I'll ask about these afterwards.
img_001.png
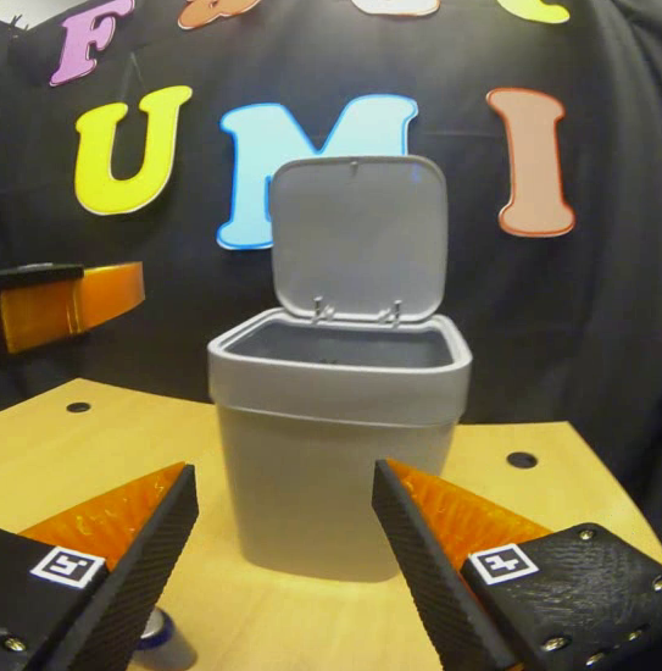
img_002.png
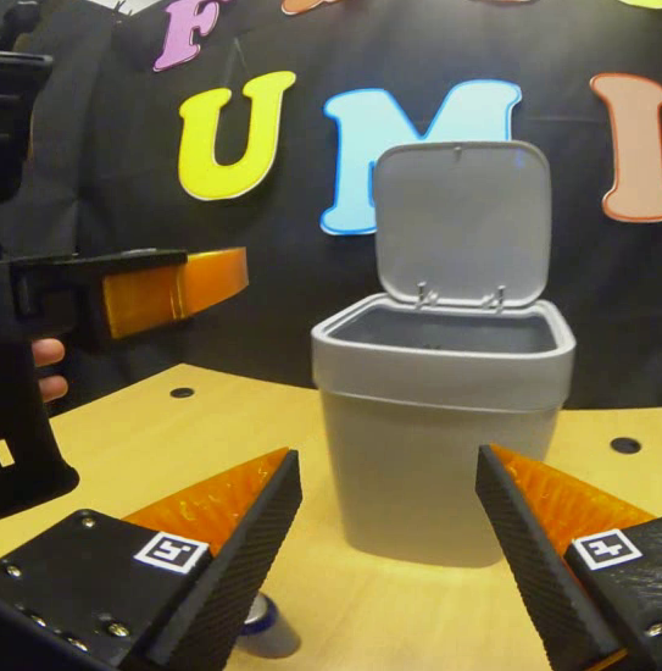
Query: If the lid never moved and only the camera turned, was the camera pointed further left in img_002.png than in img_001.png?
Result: yes
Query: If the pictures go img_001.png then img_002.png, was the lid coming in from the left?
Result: yes
